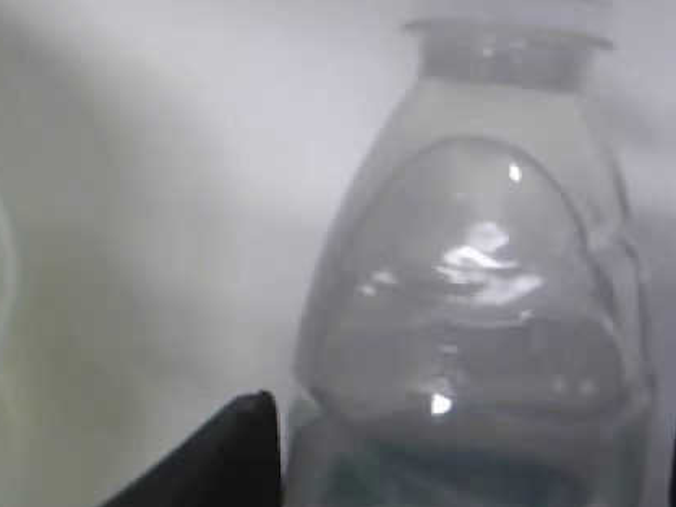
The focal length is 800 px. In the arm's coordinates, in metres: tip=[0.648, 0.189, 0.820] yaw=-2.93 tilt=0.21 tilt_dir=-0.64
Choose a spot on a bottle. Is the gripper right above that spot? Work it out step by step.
Bottle: pixel (469, 415)
Where the gripper would land: (499, 383)
Gap right in the image ≈ -0.006 m
Gap up in the image ≈ -0.007 m
Image right, in the arm's axes = (cos(yaw), sin(yaw)) = (cos(-2.93), sin(-2.93)) = (-0.978, -0.210)
Image up, in the arm's axes = (-sin(yaw), cos(yaw)) = (0.210, -0.978)
Move = gap right × image right + gap up × image up = -0.006 × (-0.978, -0.210) + (-0.007) × (0.210, -0.978) = (0.004, 0.008) m
New position = tip + move = (0.648, 0.189) + (0.004, 0.008) = (0.652, 0.197) m
Length of the move = √(0.004² + 0.008²) = 0.009 m
Lined up (within 0.02 m)? 0.009 < 0.02, so yes
